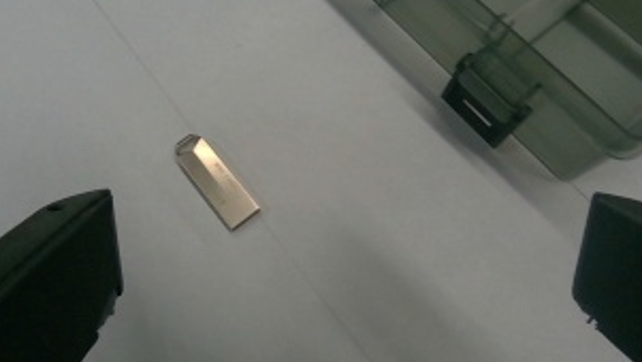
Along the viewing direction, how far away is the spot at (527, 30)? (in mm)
I'd estimate 157 mm.
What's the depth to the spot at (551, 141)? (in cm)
Approximately 15.0 cm.
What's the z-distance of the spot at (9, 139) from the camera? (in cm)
17.1 cm or so.
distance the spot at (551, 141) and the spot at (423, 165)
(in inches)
Best guess: 1.6 in.
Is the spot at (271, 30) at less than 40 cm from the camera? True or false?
true
